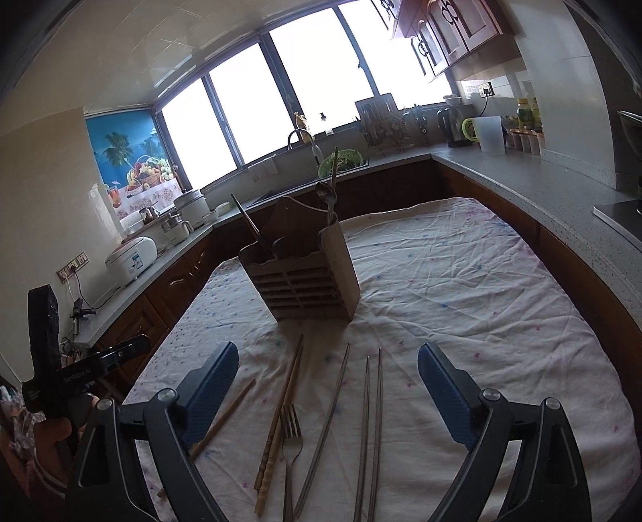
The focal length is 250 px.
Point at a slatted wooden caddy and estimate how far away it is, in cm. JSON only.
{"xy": [311, 280], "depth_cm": 34.0}
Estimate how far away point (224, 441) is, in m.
0.234
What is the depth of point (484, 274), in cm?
31.7
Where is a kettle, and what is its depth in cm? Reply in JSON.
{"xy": [449, 118], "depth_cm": 100.2}
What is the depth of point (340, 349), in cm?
31.4
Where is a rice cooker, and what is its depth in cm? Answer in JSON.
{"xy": [125, 263], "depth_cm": 105.6}
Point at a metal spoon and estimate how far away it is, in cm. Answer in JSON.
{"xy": [324, 191], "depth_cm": 30.6}
